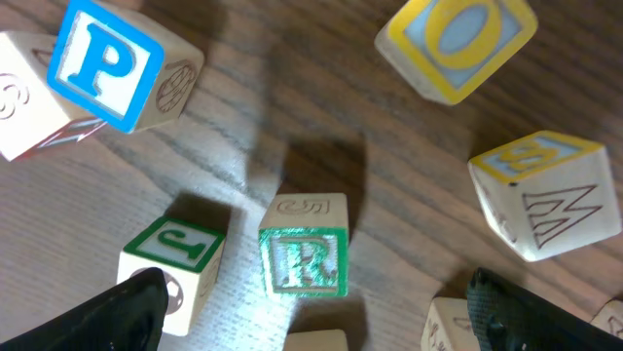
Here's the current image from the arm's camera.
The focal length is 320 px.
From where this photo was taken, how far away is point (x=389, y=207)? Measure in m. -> 0.132 metres
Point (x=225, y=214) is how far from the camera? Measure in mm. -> 138 millimetres
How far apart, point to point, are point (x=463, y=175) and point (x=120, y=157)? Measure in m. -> 0.143 metres
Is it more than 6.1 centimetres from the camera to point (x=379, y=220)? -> Yes
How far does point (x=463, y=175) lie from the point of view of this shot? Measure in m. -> 0.126 metres
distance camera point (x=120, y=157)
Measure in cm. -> 13.4 centimetres
